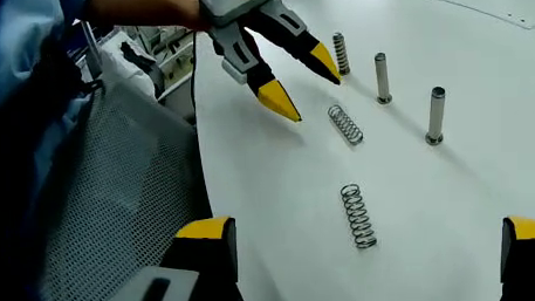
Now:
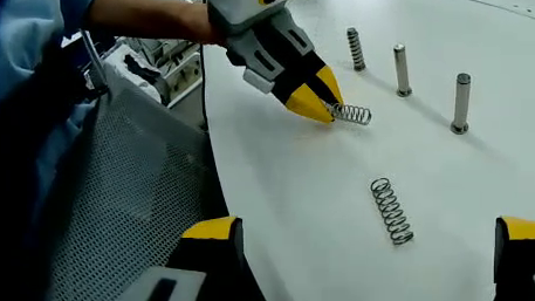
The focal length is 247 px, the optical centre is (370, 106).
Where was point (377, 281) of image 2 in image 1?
[342, 282]
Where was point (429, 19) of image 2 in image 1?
[420, 24]
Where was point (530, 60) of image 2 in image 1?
[517, 72]
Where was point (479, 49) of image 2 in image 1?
[466, 59]
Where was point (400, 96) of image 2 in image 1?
[380, 103]
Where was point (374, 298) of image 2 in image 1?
[338, 297]
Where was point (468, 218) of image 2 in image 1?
[434, 229]
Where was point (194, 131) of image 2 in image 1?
[183, 126]
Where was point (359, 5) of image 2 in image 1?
[356, 4]
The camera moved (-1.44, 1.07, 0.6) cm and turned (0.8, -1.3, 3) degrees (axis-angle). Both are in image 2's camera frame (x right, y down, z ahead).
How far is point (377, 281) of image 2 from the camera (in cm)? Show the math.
Match in image 1: (342, 282)
Lens distortion: too large to triangulate
Depth ≈ 13.2 cm
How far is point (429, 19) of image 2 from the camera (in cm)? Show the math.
Match in image 1: (420, 24)
Lens distortion: too large to triangulate
Depth ≈ 43.3 cm
